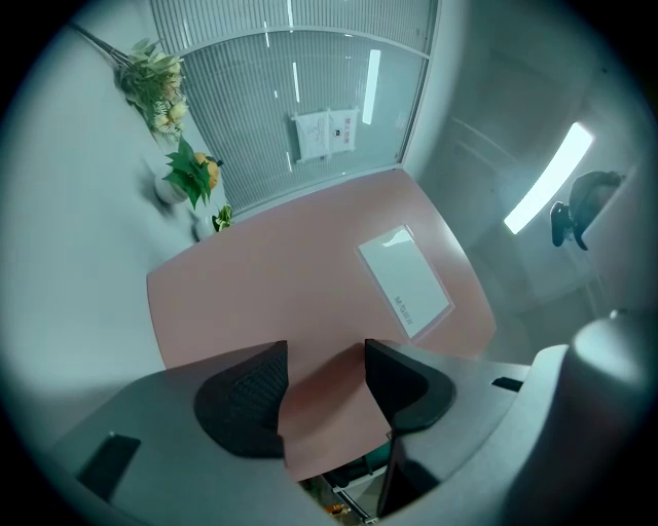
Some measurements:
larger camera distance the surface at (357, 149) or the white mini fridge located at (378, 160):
no white mini fridge visible
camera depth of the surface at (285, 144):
85.7 cm
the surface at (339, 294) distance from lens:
9.9 cm
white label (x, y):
(404, 279)
